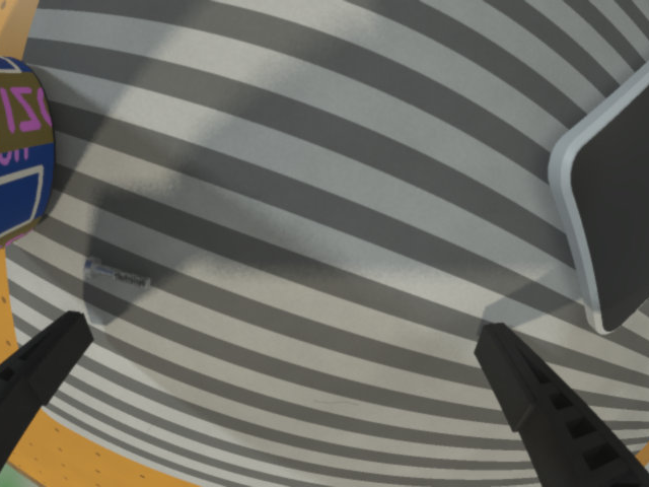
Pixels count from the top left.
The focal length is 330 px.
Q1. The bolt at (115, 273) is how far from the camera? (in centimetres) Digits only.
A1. 7.2

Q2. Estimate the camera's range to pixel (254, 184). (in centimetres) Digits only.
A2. 6.9

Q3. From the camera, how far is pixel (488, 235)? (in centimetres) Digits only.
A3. 7.5

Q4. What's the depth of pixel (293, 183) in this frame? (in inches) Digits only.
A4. 2.7

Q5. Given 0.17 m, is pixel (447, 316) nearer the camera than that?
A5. yep

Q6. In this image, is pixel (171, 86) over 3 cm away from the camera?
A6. yep

